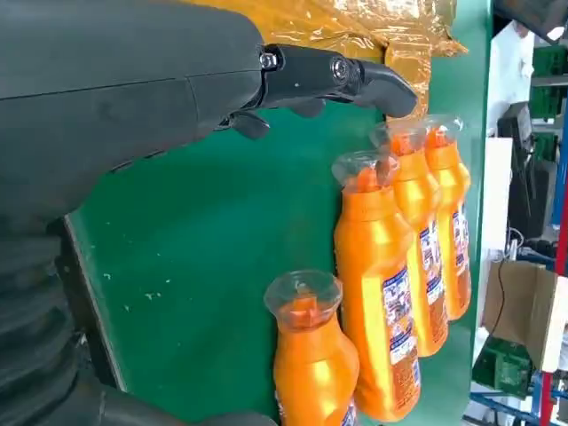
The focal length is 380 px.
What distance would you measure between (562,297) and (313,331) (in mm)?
769

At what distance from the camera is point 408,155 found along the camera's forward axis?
0.40 meters

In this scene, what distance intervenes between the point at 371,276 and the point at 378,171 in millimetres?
103

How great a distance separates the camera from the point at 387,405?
40.9 centimetres

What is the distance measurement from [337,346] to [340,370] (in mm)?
20

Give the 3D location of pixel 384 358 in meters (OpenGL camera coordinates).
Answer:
(0.108, -0.156, -0.395)

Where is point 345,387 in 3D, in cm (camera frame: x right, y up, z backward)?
(5.4, -15.1, -32.3)

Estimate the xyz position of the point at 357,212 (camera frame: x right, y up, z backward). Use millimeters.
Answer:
(72, 0, -367)

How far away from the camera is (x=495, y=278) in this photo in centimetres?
100.7

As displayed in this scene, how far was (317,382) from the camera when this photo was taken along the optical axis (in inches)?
12.26

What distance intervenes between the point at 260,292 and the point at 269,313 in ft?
0.08

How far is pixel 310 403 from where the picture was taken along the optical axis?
0.31 m

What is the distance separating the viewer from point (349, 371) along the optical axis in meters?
0.33

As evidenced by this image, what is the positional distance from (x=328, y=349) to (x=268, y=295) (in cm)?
6.7

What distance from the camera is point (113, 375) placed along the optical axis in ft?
0.76

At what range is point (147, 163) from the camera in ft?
0.76

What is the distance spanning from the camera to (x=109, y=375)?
229 millimetres
